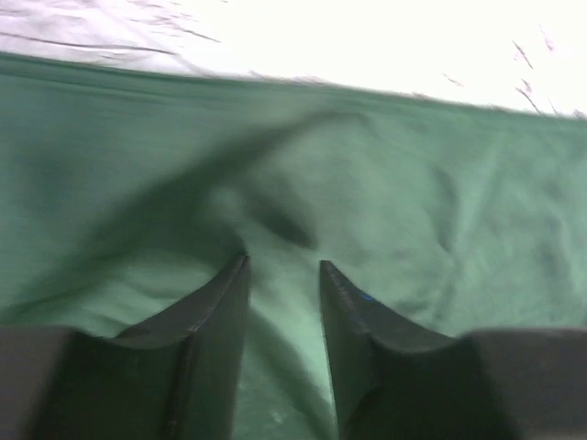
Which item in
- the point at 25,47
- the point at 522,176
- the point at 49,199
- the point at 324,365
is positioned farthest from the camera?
the point at 324,365

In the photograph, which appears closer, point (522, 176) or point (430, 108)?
point (430, 108)

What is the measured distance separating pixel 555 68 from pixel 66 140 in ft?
0.60

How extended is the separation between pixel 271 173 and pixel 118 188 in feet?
0.19

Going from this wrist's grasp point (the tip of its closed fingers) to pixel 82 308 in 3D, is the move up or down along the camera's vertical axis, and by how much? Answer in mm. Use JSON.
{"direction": "down", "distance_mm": 19}

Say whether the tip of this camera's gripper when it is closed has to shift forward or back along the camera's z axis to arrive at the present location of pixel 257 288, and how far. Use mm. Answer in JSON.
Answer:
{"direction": "forward", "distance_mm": 18}

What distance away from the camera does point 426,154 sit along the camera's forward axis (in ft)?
0.50

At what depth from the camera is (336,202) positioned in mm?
153

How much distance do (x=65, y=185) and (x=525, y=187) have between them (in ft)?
0.66

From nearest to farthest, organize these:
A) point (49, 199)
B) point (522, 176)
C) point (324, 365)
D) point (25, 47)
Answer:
point (25, 47) < point (49, 199) < point (522, 176) < point (324, 365)

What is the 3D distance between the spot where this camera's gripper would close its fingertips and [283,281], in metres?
0.02

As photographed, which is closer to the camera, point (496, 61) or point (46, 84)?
point (46, 84)

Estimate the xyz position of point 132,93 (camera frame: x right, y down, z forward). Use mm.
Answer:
(-50, -42, 116)

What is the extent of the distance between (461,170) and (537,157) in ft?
0.13

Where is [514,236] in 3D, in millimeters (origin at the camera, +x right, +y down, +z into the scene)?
(122, 7, 191)

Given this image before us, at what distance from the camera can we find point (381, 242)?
0.17 metres

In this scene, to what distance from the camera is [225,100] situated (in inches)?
4.82

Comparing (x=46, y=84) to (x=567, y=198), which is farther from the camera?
(x=567, y=198)

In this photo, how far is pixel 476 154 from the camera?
0.16 metres

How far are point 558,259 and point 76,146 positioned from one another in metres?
0.25

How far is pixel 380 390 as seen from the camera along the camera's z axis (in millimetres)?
56

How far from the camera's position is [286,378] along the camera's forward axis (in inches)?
8.03

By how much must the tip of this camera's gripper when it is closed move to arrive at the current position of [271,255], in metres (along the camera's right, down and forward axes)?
(-0.005, -0.004, 0.012)

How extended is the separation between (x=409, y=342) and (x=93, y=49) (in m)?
0.11

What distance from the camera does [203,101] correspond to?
12.2cm

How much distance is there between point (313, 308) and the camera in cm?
18.1

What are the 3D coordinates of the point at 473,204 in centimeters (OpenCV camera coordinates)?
(9.0, -0.9, 17.2)
